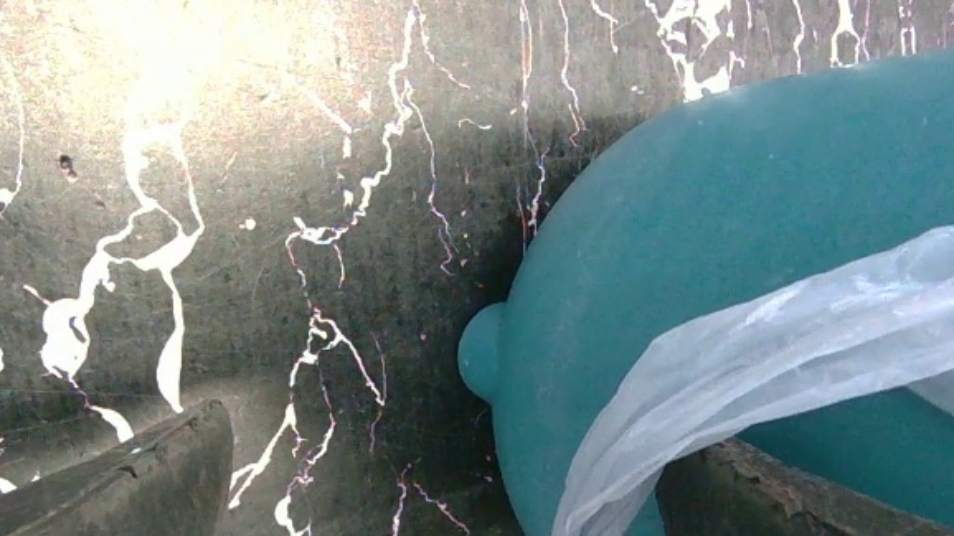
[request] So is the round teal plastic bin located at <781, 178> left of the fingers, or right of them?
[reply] To grasp the round teal plastic bin located at <781, 178>, the jaws have to slide right.
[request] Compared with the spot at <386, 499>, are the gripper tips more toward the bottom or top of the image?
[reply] The gripper tips are closer to the top edge than the spot at <386, 499>.
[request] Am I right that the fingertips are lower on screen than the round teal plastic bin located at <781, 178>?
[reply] Yes.
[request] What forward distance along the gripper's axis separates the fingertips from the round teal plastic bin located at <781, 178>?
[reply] Along the gripper's pointing direction, the round teal plastic bin located at <781, 178> lies ahead of the fingertips by 3.1 cm.
